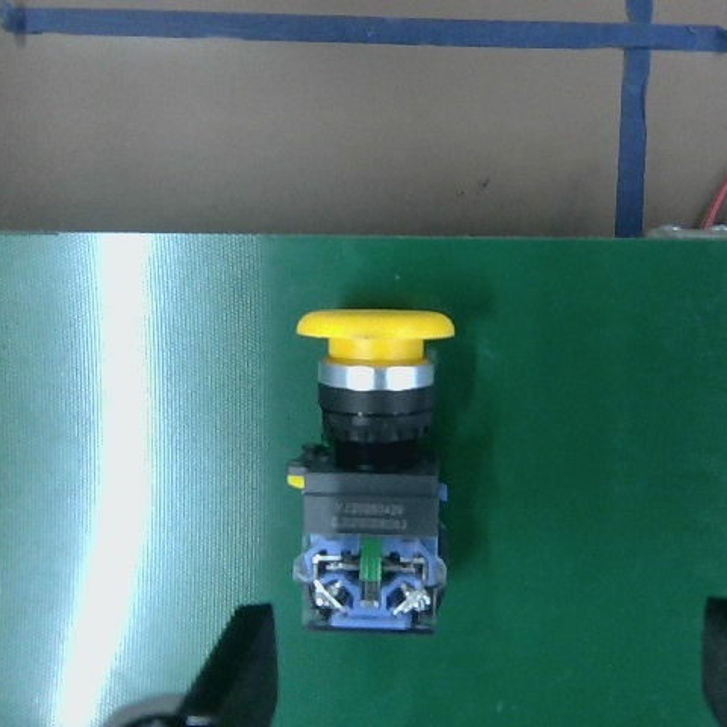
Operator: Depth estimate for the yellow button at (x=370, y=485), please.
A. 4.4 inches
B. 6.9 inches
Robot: B
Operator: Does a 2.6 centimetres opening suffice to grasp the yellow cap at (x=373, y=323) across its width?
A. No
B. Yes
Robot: B
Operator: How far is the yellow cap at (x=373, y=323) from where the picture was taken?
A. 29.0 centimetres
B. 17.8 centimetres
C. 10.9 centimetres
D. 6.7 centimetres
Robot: B
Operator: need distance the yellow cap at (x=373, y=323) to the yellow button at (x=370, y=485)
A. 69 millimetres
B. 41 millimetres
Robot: B
